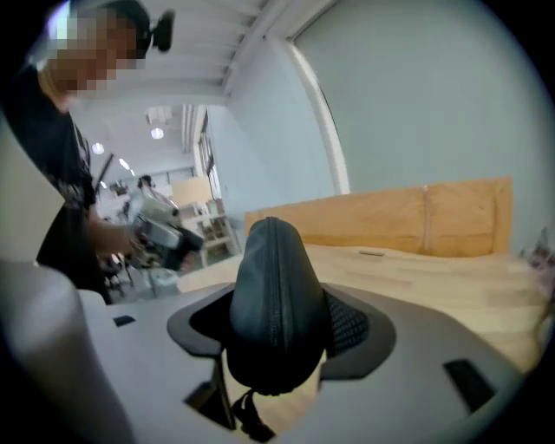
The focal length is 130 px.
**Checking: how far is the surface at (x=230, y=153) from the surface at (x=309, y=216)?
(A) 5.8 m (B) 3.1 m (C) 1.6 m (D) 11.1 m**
C

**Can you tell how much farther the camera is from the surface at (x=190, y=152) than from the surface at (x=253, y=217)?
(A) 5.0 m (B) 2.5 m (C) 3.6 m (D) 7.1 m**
C

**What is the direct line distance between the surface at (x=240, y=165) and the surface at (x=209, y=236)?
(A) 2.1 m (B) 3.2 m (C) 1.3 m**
C

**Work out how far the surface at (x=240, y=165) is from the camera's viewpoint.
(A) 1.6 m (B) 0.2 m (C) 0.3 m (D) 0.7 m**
A

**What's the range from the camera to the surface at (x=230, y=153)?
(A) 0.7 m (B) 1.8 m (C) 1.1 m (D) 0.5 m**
B

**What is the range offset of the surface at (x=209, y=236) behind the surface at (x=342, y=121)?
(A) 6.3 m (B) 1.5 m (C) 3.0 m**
B

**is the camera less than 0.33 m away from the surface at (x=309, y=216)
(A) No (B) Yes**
A

